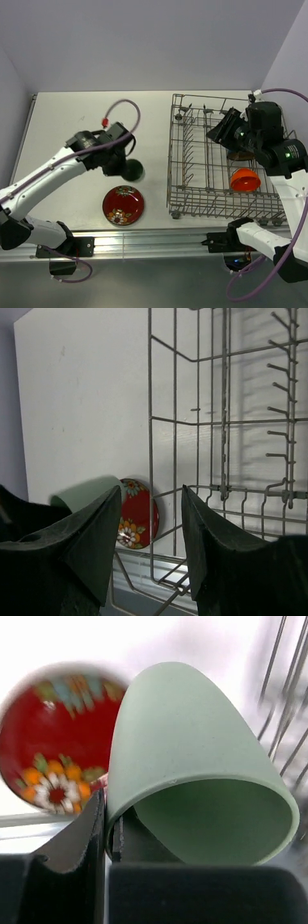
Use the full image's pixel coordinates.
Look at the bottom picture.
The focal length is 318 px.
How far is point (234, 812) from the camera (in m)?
0.163
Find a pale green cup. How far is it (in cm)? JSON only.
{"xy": [191, 767], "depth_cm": 11.6}
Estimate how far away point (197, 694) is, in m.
0.151
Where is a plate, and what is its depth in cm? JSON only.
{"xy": [51, 747], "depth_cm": 32.9}
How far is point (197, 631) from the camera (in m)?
0.312
